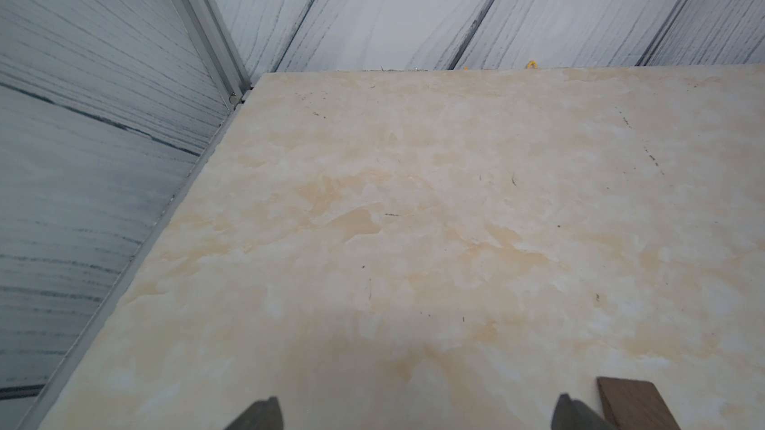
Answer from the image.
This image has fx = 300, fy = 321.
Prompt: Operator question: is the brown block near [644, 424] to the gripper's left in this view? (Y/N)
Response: N

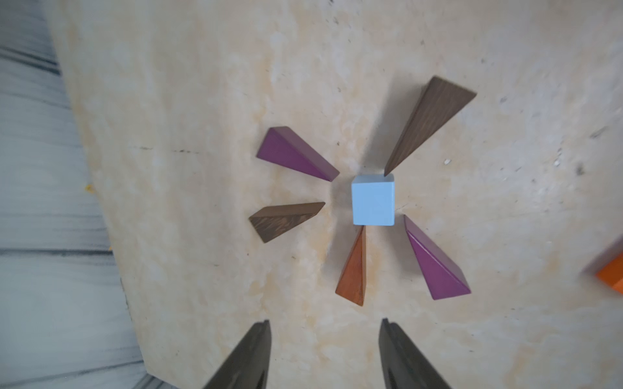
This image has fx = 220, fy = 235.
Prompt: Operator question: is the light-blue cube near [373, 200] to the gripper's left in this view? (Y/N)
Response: N

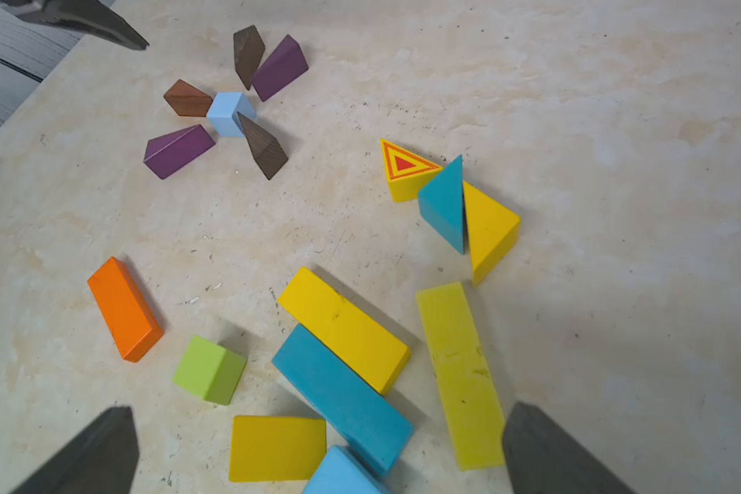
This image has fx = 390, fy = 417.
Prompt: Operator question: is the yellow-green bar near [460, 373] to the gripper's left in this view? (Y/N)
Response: N

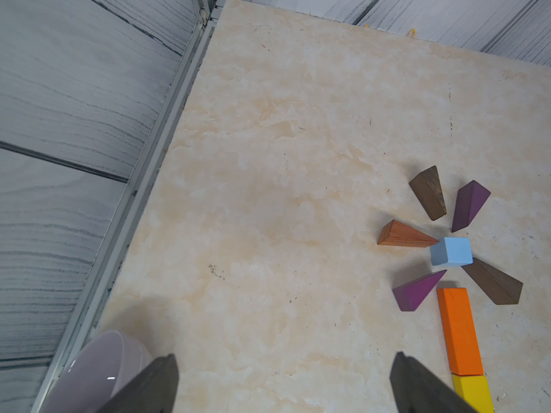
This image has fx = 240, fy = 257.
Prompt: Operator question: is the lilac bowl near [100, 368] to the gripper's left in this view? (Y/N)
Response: Y

